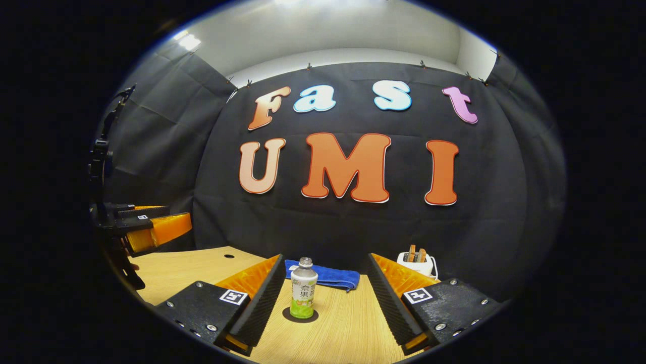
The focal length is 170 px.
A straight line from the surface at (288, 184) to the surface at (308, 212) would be 6.4 inches long.
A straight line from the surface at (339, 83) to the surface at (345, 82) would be 1.4 inches long.
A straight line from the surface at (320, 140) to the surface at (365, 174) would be 10.2 inches long.
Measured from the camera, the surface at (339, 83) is 29.7 inches away.
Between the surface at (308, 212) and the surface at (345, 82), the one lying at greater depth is the surface at (345, 82).
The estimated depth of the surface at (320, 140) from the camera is 26.7 inches.
